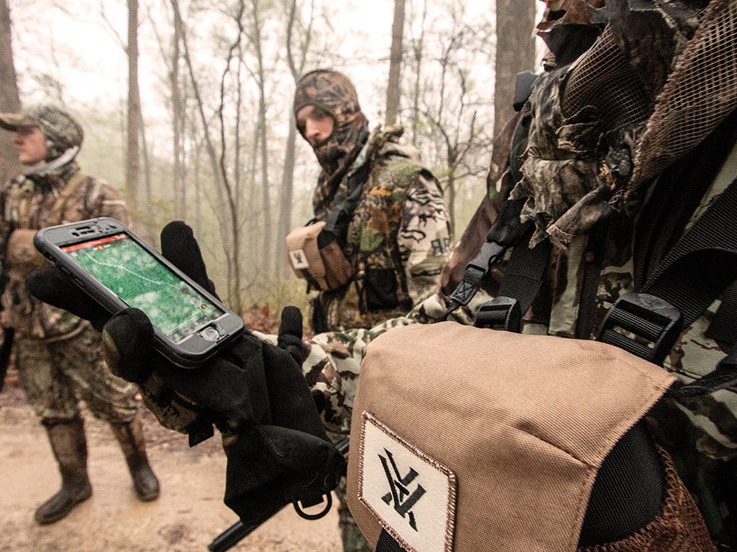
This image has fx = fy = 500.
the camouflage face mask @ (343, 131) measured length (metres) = 0.42
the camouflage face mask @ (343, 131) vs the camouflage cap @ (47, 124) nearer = camouflage face mask
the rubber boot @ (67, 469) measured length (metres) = 0.34
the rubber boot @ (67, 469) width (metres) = 0.10
